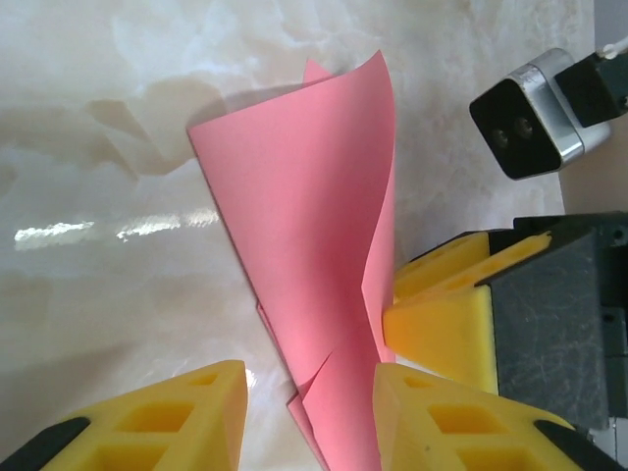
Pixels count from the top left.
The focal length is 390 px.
Between point 431,402 and point 235,78, the one more in the foreground is point 431,402.
The distance from the camera to point 584,180 is 15.5 centimeters.
The distance from the camera to point 111,233 comes out to 10.0 centimeters.
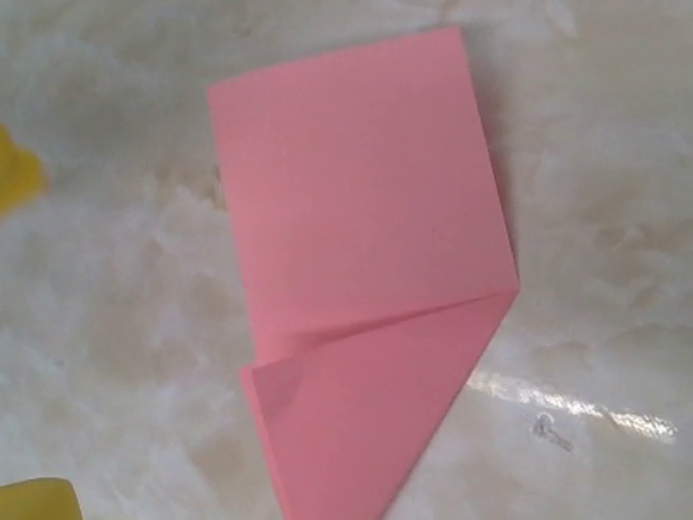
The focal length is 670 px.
Between point 433,247 and point 194,464, the one more in the foreground is point 433,247.
The distance from the camera to point 359,218 is 24.2 centimeters.
The distance from the camera to point 496,34 comes out to 25.3 centimeters.
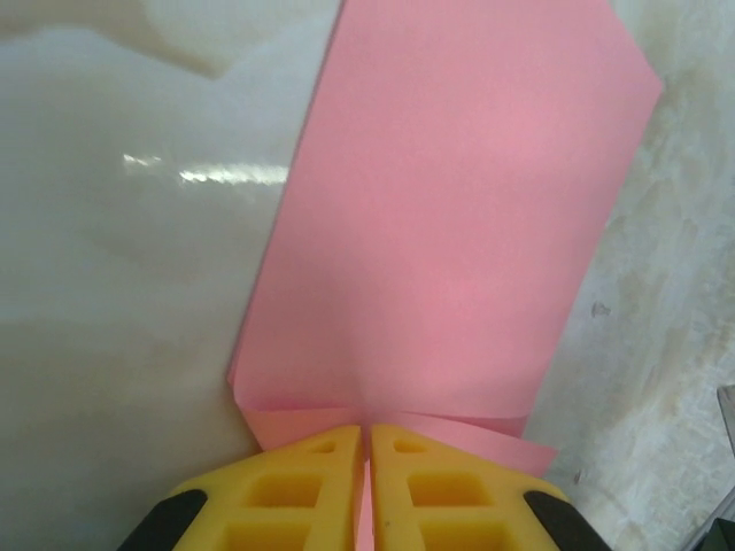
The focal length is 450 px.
Between point 363,180 and point 35,366, the one more in the foreground is point 35,366.
The distance from the camera to point 332,385 is 8.6 centimeters.
The distance from the camera to point 376,63 comes out to 7.5 centimeters.
